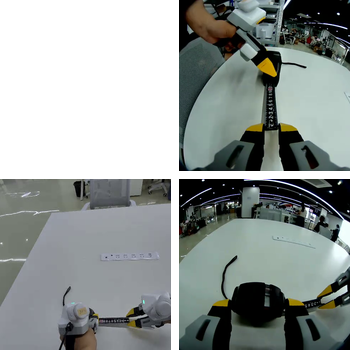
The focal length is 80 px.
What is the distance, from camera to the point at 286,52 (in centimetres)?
43.3

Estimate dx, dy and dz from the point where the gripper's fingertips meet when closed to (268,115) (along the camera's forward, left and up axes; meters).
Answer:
(0.007, 0.011, 0.012)

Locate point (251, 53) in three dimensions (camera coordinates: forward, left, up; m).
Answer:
(0.133, 0.026, 0.060)

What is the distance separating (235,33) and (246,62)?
20.0 centimetres

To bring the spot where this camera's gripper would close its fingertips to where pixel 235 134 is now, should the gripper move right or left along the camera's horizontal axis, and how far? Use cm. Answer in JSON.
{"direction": "left", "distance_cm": 7.6}

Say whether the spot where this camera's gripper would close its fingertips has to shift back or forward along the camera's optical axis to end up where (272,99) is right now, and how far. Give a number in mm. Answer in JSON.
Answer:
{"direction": "forward", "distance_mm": 39}

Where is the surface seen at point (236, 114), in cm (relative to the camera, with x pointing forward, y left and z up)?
(14.8, 6.2, -6.1)

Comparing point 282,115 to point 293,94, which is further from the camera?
point 293,94

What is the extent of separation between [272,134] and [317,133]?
99 millimetres

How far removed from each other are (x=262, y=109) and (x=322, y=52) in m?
4.599

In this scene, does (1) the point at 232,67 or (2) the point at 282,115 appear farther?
(1) the point at 232,67

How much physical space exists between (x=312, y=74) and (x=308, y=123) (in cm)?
22.3

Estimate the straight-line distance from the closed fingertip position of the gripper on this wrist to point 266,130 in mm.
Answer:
21

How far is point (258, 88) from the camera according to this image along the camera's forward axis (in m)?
0.205

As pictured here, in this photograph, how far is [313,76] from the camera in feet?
0.837

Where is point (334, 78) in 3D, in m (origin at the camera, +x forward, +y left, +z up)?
(0.264, -0.355, 0.042)

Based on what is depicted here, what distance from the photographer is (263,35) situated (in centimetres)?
90.0

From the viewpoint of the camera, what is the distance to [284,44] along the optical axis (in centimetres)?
337.6

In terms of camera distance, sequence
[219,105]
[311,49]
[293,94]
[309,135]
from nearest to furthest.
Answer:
[309,135]
[219,105]
[293,94]
[311,49]

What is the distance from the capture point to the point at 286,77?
9.50 inches

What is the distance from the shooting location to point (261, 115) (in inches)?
5.86

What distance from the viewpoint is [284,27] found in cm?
316.0

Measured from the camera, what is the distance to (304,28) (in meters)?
3.543

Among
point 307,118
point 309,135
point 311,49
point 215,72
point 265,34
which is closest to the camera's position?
point 309,135

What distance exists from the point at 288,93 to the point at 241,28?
0.193 m

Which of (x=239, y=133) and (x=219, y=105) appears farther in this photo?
(x=219, y=105)

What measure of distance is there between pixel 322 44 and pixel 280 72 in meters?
4.992
